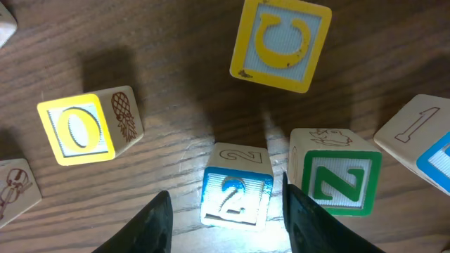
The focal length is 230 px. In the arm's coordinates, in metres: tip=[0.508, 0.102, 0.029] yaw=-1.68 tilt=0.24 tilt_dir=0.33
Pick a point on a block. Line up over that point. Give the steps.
Block: pixel (91, 120)
Where the gripper would land: (223, 203)
Gap right in the picture ≈ -0.055 m
Gap up in the picture ≈ 0.035 m
Picture right, in the arm's axes = (cos(yaw), sin(yaw)) = (cos(-1.68), sin(-1.68)) = (-0.109, -0.994)
Picture up, in the arm's axes = (-sin(yaw), cos(yaw)) = (0.994, -0.109)
Move = gap right × picture right + gap up × picture up = -0.055 × (-0.109, -0.994) + 0.035 × (0.994, -0.109) = (0.041, 0.051) m
Target = tip + move = (0.508, 0.102) + (0.041, 0.051) = (0.549, 0.153) m
Length of the move = √(0.041² + 0.051²) = 0.065 m
Lined up before the move (within 0.02 m)? 0.065 ≥ 0.02, so no
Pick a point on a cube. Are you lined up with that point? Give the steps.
Cube: pixel (335, 160)
Where the gripper would land: (223, 203)
Gap right in the picture ≈ 0.044 m
Gap up in the picture ≈ 0.022 m
Picture right, in the arm's axes = (cos(yaw), sin(yaw)) = (cos(-1.68), sin(-1.68)) = (-0.109, -0.994)
Picture up, in the arm's axes = (-sin(yaw), cos(yaw)) = (0.994, -0.109)
Move = gap right × picture right + gap up × picture up = 0.044 × (-0.109, -0.994) + 0.022 × (0.994, -0.109) = (0.017, -0.046) m
Target = tip + move = (0.508, 0.102) + (0.017, -0.046) = (0.525, 0.056) m
Length of the move = √(0.017² + (-0.046)²) = 0.049 m
Lined up (within 0.02 m)? 0.049 ≥ 0.02, so no
